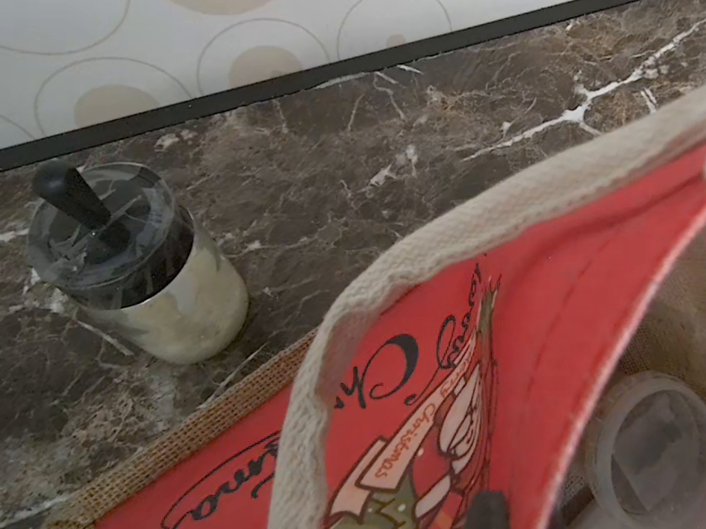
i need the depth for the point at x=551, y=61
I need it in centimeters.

About 43.5 centimeters from the camera.

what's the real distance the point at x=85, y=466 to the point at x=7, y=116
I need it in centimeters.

They're about 25.2 centimeters apart.

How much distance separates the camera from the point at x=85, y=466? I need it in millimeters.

Estimated at 370 millimeters.

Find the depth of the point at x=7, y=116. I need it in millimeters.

The camera is 478 millimeters from the point at x=7, y=116.

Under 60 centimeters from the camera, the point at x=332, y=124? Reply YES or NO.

YES.

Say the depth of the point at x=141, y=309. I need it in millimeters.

311 millimeters from the camera.

